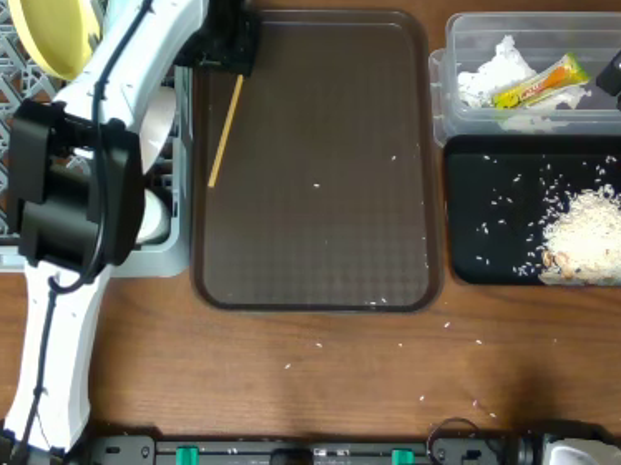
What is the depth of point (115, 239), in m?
0.567
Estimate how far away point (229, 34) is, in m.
0.804
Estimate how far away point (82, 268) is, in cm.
58.5
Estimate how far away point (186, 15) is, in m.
0.636
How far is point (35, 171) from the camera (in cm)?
55.6
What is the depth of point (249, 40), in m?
0.826
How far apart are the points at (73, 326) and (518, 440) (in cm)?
42.5
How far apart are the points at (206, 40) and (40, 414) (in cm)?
39.7
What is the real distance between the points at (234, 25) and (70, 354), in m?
0.378
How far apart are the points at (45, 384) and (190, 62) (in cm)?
39.0
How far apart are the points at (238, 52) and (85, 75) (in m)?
0.281
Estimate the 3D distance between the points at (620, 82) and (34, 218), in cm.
47.8
